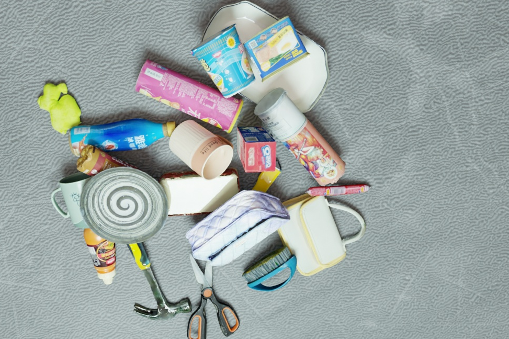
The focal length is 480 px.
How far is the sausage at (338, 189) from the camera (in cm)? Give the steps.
Edge pixels: (306, 192), (370, 188)
Actual size ≈ 13.4 cm
Size in pixels = sqrt((370 - 306)^2 + (192 - 188)^2) = 64 px
Distance = focal length * actual size / size in pixels = 480 * 13.4 / 64 = 100.5 cm
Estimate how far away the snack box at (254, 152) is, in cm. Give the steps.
Edge pixels: (256, 126), (256, 172)
Actual size ≈ 8.7 cm
Size in pixels = 172 - 126 = 46 px
Distance = focal length * actual size / size in pixels = 480 * 8.7 / 46 = 90.8 cm
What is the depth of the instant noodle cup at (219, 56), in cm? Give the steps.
Edge pixels: (211, 36), (247, 86)
Actual size ≈ 11.7 cm
Size in pixels = sqrt((247 - 211)^2 + (86 - 36)^2) = 62 px
Distance = focal length * actual size / size in pixels = 480 * 11.7 / 62 = 90.6 cm
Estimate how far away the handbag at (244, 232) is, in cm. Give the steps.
Edge pixels: (192, 256), (277, 197)
Actual size ≈ 21.2 cm
Size in pixels = sqrt((277 - 192)^2 + (256 - 197)^2) = 103 px
Distance = focal length * actual size / size in pixels = 480 * 21.2 / 103 = 98.8 cm
